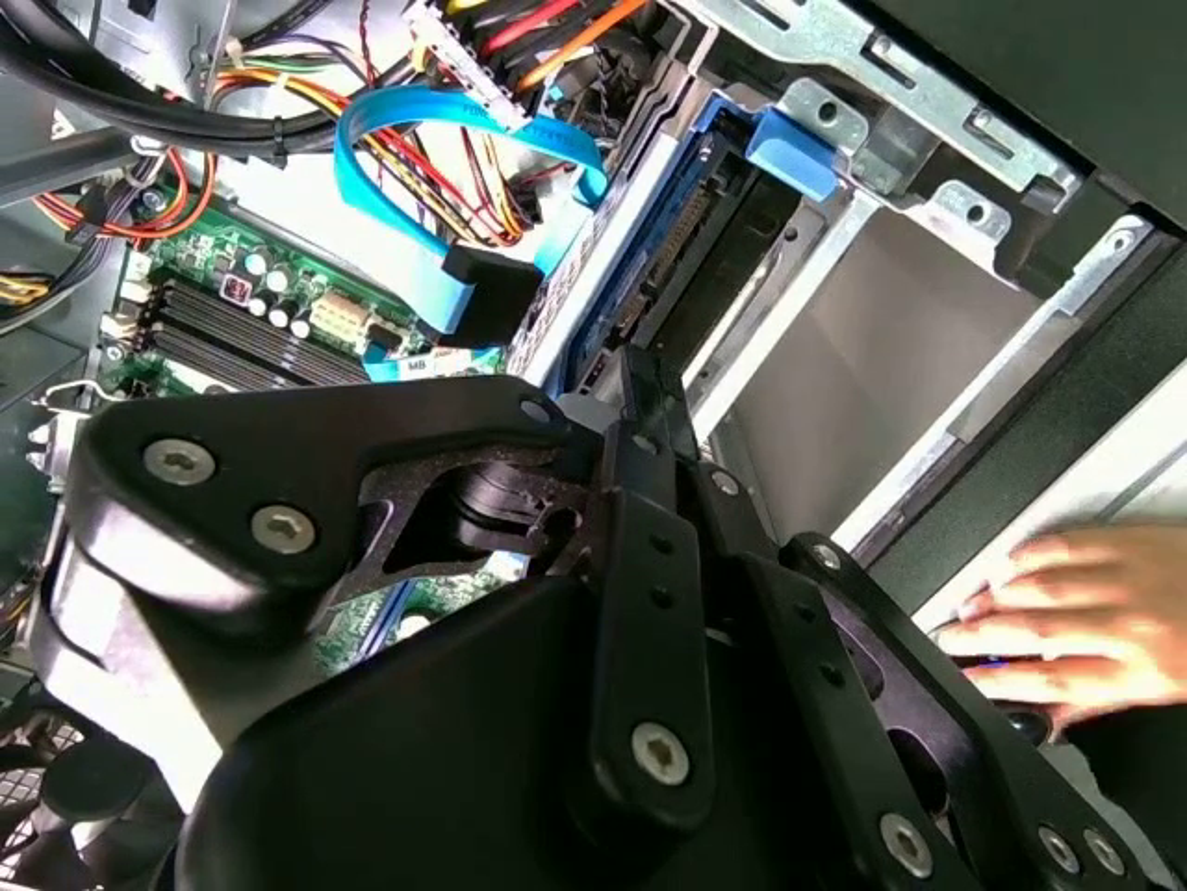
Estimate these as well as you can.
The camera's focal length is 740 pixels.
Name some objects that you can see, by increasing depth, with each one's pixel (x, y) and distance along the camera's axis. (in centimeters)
blue flat cable: [436, 297], 10.1 cm
black cable: [34, 45], 17.1 cm
black cable: [403, 73], 21.8 cm
black cable: [637, 56], 23.0 cm
multicolored wire bundle: [492, 221], 24.7 cm
multicolored wire bundle: [173, 219], 26.9 cm

